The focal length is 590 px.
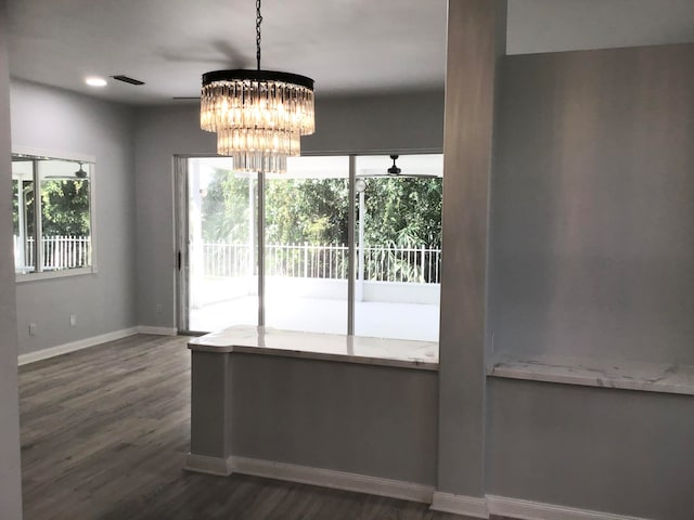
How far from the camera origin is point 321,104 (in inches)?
248

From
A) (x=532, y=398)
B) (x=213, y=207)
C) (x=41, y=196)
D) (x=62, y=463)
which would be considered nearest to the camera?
(x=532, y=398)

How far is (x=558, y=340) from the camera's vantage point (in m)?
3.07

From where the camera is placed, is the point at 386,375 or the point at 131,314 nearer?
the point at 386,375

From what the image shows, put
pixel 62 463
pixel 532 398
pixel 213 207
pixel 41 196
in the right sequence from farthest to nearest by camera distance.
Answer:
pixel 213 207 > pixel 41 196 > pixel 62 463 > pixel 532 398

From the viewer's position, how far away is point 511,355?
3066 mm

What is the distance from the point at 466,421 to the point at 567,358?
647 mm

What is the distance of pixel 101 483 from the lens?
322cm

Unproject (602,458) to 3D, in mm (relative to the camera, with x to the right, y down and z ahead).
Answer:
(1184, 922, 2736)

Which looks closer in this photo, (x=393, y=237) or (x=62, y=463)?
(x=62, y=463)

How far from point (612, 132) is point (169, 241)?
17.5 feet

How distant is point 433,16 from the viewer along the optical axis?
11.7ft

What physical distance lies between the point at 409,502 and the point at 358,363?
0.74 m

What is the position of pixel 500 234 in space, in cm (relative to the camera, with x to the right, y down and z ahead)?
(81, -13, 312)

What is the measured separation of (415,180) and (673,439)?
399cm

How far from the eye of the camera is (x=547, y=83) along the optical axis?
299cm

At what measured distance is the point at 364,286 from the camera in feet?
21.0

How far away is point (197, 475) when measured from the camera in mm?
3299

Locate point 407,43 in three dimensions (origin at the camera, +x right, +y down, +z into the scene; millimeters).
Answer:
(422, -1516, 4137)

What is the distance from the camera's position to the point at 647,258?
9.55 feet

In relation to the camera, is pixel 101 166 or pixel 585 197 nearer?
pixel 585 197

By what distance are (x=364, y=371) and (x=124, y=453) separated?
5.56 ft

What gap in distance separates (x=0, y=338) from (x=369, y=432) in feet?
5.76
